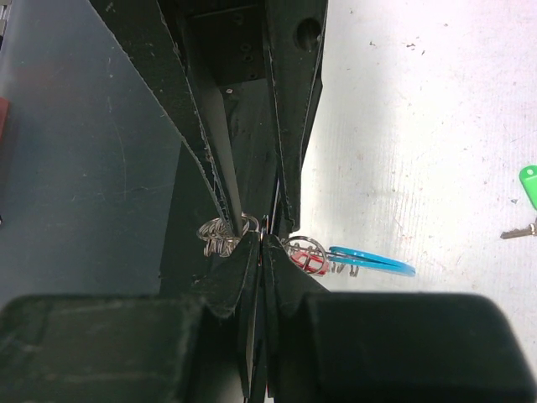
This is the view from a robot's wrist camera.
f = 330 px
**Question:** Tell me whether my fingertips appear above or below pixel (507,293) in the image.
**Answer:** In the image, the fingertips are above pixel (507,293).

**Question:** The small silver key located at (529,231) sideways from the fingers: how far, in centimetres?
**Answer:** Approximately 25.9 centimetres right.

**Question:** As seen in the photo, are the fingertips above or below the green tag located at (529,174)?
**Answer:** In the photo, the fingertips are below the green tag located at (529,174).

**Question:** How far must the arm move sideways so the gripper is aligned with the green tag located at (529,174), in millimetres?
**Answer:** Looks like 263 millimetres right.

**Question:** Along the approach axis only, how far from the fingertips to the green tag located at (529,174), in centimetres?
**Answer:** About 14.7 centimetres along the axis.

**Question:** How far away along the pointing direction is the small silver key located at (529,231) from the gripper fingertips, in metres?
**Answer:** Approximately 0.101 metres.

